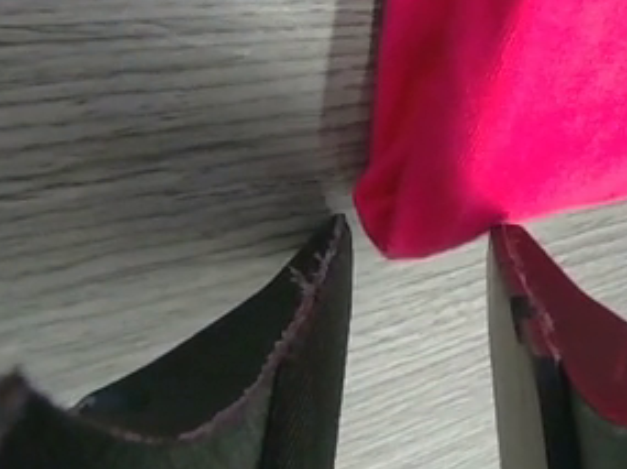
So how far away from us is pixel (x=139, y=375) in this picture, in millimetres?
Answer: around 84 mm
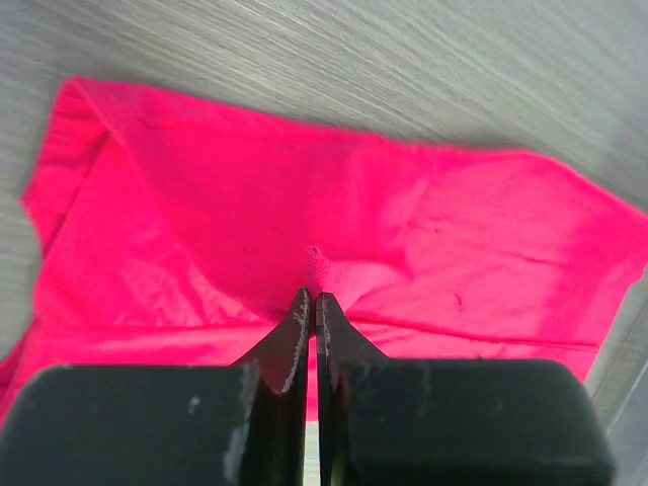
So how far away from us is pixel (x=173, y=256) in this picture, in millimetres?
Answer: around 289 mm
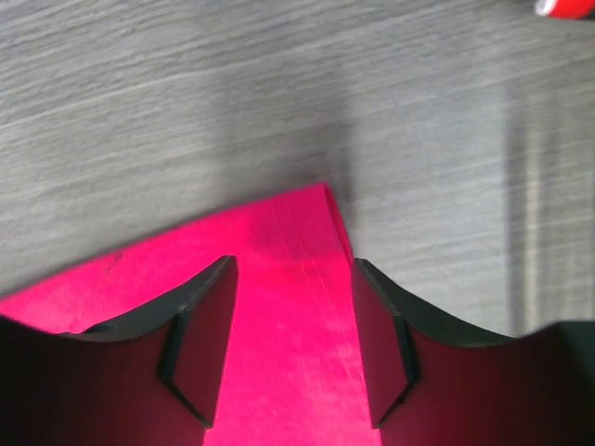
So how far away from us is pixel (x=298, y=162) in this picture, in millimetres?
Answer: around 161 mm
